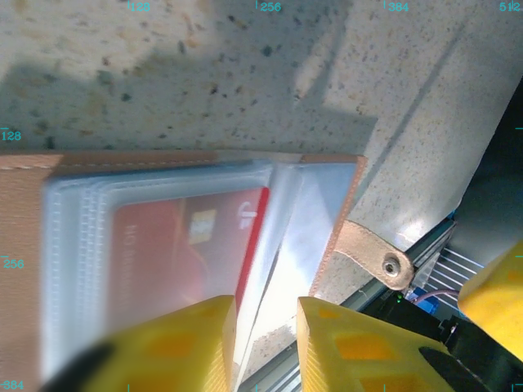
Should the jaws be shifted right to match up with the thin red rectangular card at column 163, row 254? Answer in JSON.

{"answer": false}

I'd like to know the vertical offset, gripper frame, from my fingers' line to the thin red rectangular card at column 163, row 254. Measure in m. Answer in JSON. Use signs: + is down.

{"down_m": -0.017}

